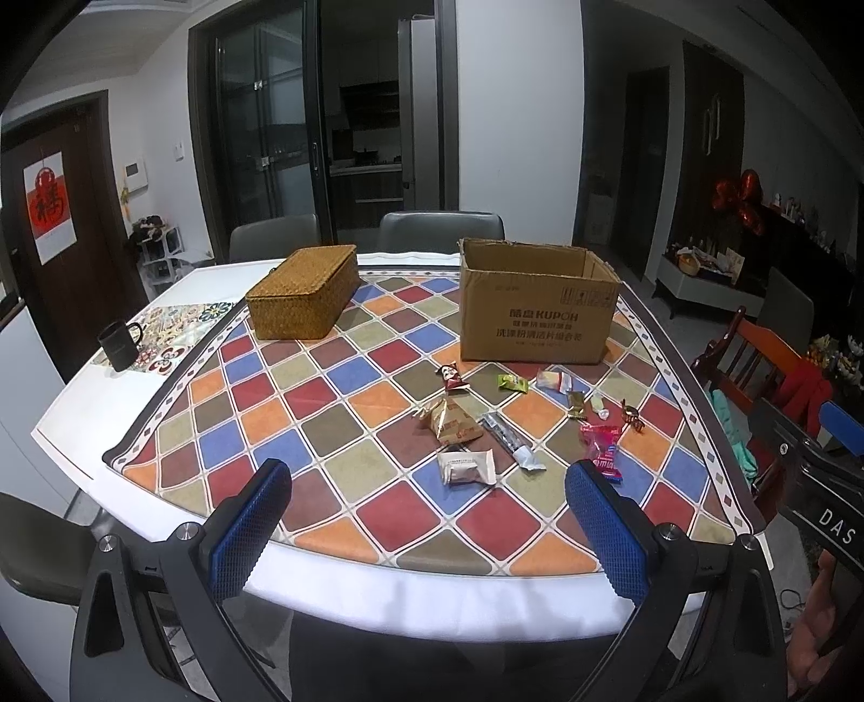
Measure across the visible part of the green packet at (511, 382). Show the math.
Actual size: about 4.9 cm
Opposite edges: (497, 380), (530, 385)
Size in the image = sqrt((530 - 497)^2 + (385 - 380)^2) = 33 px
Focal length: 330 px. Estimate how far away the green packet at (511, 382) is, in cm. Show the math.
Distance = focal length * actual size / size in the image = 330 * 4.9 / 33 = 49.0 cm
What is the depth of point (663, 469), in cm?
33.3
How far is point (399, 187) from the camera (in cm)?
315.8
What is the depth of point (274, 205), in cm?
166.1
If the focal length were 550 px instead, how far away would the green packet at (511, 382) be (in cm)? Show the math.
Distance = focal length * actual size / size in the image = 550 * 4.9 / 33 = 81.7 cm
